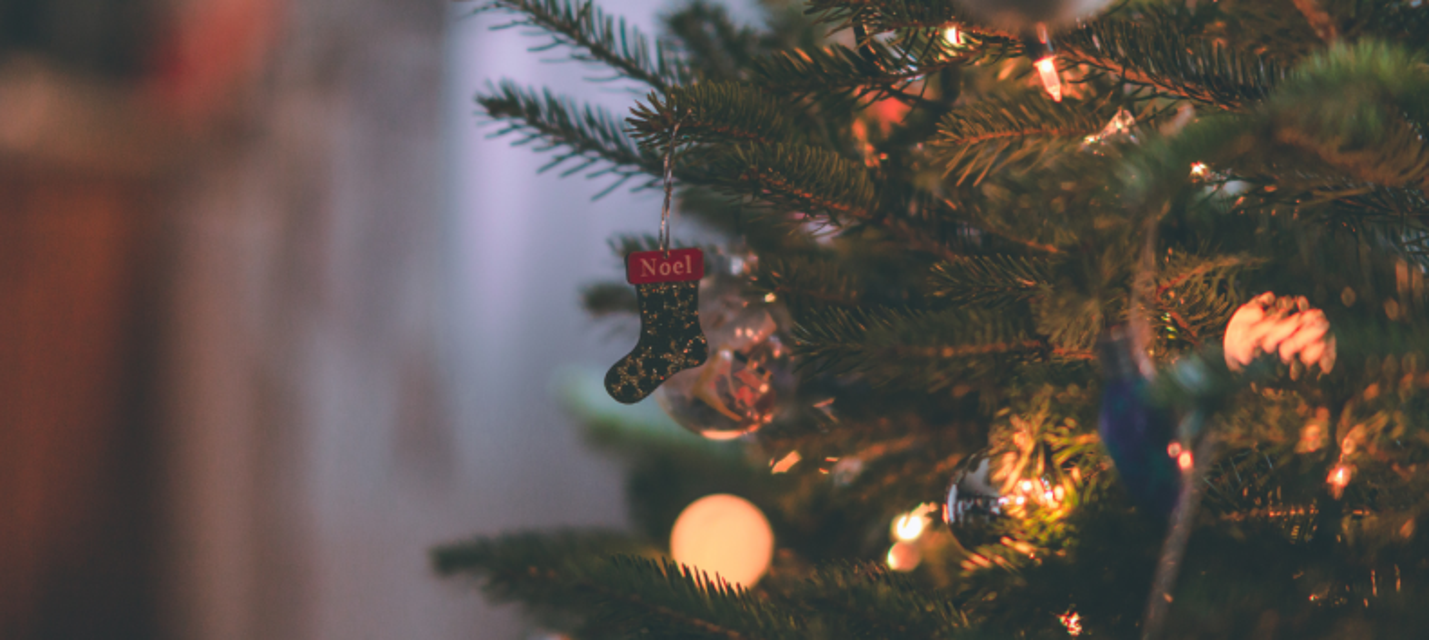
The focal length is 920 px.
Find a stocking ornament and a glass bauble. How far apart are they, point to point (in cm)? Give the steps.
Stocking ornament: pixel (661, 311), depth ≈ 43.3 cm
Glass bauble: pixel (729, 360), depth ≈ 50.0 cm
Gap across the image ≈ 4.2 cm
Depth gap = 50.0 - 43.3 = 6.7 cm
Distance = sqrt(gap across the image^2 + depth gap^2) = sqrt(4.2^2 + 6.7^2) = 7.9 cm
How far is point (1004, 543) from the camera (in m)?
0.399
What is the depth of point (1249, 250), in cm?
37.9
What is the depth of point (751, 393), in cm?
50.2
